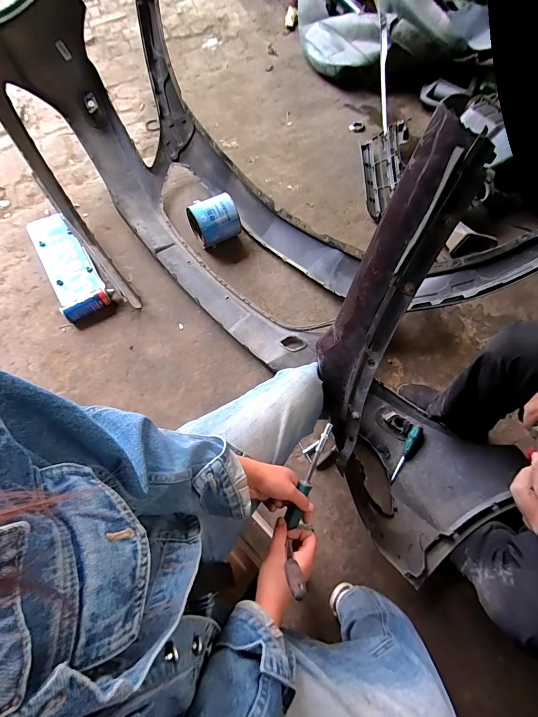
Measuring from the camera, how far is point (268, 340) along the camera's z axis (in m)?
1.169

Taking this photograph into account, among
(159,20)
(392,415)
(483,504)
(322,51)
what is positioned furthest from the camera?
(322,51)

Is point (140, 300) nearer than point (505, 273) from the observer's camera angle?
No

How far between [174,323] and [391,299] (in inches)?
32.63

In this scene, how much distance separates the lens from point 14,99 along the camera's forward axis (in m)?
1.662

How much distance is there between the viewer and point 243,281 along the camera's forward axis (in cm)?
127.9

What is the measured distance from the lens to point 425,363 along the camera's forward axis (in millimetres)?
1162

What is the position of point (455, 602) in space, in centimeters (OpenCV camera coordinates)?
(50.1, 65.7, 91.9)

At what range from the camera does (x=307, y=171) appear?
4.889 feet

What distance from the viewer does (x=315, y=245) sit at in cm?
127.2

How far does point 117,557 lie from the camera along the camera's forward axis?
0.234 m

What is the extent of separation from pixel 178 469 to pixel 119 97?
2.015m

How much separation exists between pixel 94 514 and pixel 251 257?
1.199 meters

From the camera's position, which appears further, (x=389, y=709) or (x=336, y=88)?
(x=336, y=88)

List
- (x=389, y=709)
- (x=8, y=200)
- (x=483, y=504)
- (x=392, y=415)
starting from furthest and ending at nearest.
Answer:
1. (x=8, y=200)
2. (x=392, y=415)
3. (x=483, y=504)
4. (x=389, y=709)

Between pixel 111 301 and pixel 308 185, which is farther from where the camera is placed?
pixel 308 185

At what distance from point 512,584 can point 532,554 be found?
0.062 metres

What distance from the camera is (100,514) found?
9.69 inches

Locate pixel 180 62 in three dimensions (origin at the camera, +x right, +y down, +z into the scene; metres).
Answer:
(-0.458, -1.531, 1.765)

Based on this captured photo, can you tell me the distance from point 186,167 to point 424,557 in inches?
62.43

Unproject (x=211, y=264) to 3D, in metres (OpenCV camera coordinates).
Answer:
(-0.219, -0.359, 1.297)

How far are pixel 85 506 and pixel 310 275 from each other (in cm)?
114.6

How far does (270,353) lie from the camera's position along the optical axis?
1.150 metres
